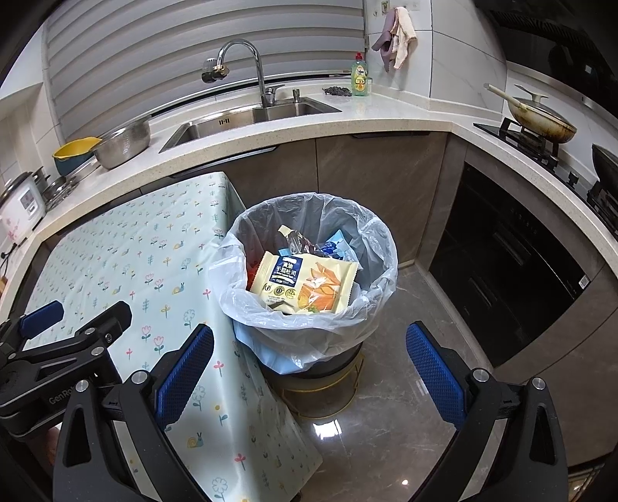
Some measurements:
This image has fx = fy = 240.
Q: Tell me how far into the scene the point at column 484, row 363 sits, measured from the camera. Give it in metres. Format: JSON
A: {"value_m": 0.769}
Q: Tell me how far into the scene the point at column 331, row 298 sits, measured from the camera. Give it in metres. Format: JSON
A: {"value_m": 0.325}
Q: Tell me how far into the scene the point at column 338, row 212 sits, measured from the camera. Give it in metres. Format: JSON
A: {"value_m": 0.406}
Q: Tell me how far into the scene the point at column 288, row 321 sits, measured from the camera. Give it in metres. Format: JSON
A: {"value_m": 0.233}
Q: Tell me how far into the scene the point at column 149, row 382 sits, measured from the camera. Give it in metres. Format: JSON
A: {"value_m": 0.062}
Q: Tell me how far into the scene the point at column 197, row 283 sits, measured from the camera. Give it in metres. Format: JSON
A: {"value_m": 0.291}
